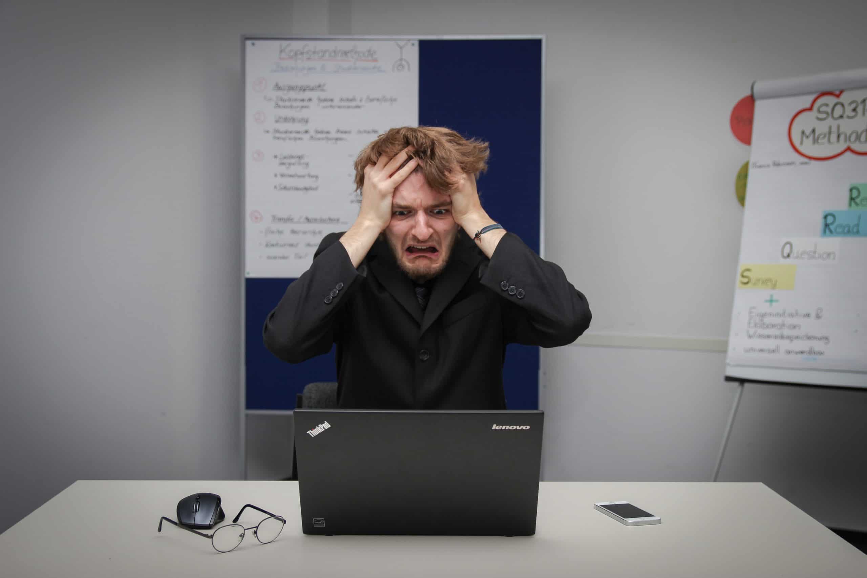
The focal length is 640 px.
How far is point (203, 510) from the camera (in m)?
1.238
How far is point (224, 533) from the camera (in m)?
1.233
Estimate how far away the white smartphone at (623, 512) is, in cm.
129.4
